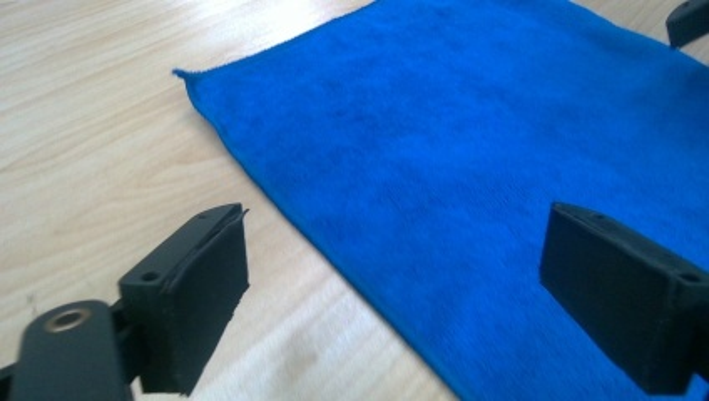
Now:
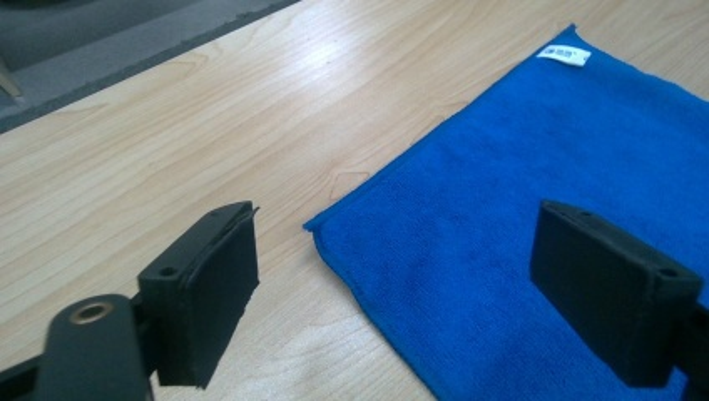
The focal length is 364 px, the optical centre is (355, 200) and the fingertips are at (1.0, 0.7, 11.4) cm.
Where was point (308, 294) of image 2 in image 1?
[179, 139]
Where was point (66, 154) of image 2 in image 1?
out of view
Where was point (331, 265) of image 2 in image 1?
[205, 113]
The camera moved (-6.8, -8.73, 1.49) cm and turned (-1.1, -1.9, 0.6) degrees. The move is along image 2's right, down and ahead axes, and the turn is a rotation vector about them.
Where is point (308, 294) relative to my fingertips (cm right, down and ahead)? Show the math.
Match in image 1: (179, 139)
Lens distortion: small
With the camera's turn undone = (179, 139) rotated by (1.1, 1.9, -0.6) degrees = (192, 135)
Shift in y = 135 - 294 = -159 px
Pixels from centre = 135 - 200 = -65 px
Depth = (focal length * move down - pixels from centre * move ahead) / shift = (364 * (-8.73) - (-65) * 1.49) / (-159) = (-3177.72 - (-96.85)) / (-159) = -3080.87 / (-159) = 19.4 cm
Right of the camera = (x - centre x) * depth / focal length = (308 - 355) * 19.4 / 364 = -2.5 cm
Down from the camera = (y - centre y) * depth / focal length = (294 - 200) * 19.4 / 364 = 5.0 cm
From the fingertips = (right, down, depth) - fingertips = (-2.5, 5.0, 19.4) - (1.0, 0.7, 11.4) = (-3.5, 4.3, 8.0) cm
Would closing now pinch that exact spot? no
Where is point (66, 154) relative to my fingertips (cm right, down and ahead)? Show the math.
Match in image 1: out of view, so can't triangulate
Estimated depth ≈ 23.5 cm
Right of the camera ≈ -18.9 cm
Down from the camera ≈ -3.0 cm
From the fingertips = (right, down, depth) - fingertips = (-18.9, -3.0, 23.5) - (1.0, 0.7, 11.4) = (-19.9, -3.7, 12.1) cm
Would closing now pinch that exact spot? no
